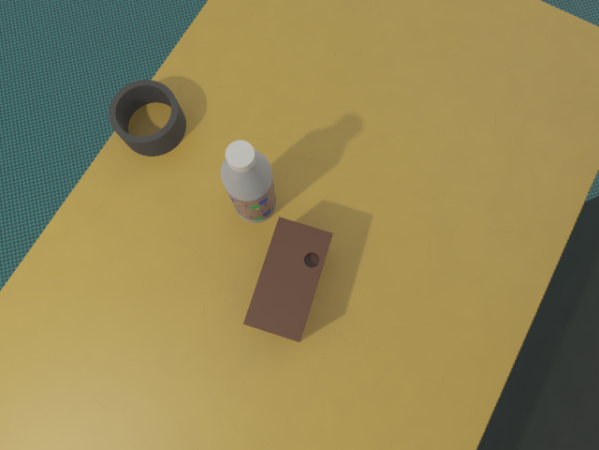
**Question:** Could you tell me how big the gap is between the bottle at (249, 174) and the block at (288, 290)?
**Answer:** 2.5 cm

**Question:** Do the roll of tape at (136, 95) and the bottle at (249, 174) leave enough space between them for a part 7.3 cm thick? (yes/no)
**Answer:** Yes

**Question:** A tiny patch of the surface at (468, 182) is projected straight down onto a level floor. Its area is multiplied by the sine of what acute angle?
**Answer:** 90°

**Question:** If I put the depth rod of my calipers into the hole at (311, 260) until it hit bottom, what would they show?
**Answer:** 1.1 cm

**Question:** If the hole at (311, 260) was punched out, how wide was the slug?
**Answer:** 1.8 cm

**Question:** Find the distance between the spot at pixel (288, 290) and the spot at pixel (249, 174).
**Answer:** 14.2 cm

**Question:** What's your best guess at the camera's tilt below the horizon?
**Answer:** 76°

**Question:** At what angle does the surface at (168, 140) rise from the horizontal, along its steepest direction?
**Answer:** 90°

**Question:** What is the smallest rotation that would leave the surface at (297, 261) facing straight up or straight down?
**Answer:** 0°

